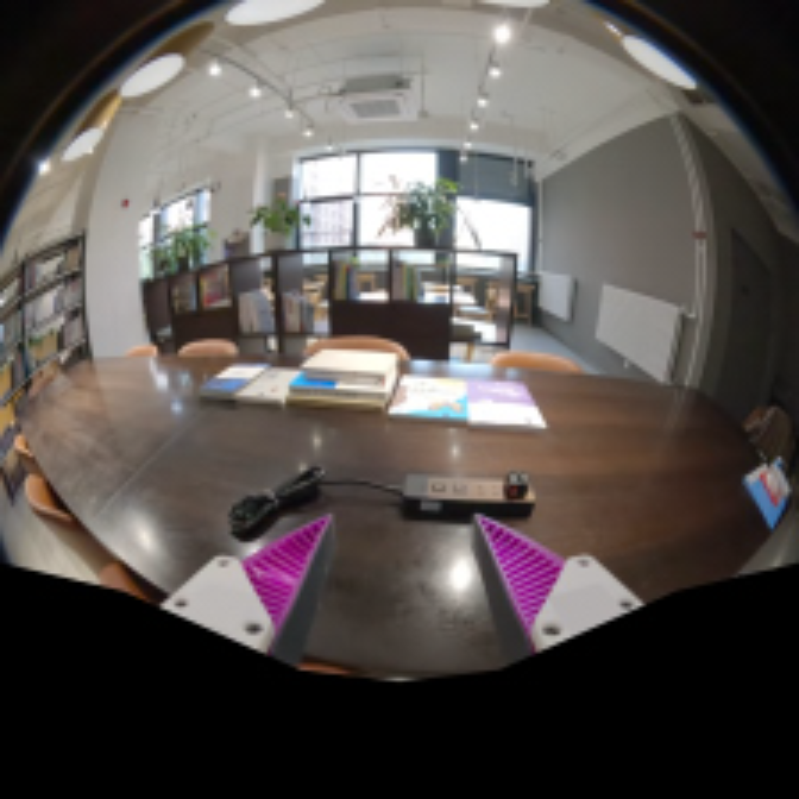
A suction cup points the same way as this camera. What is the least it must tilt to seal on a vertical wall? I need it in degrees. 26°.
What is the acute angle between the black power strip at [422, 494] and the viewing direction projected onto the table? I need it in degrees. 85°.
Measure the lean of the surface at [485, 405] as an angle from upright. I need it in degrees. 87°.
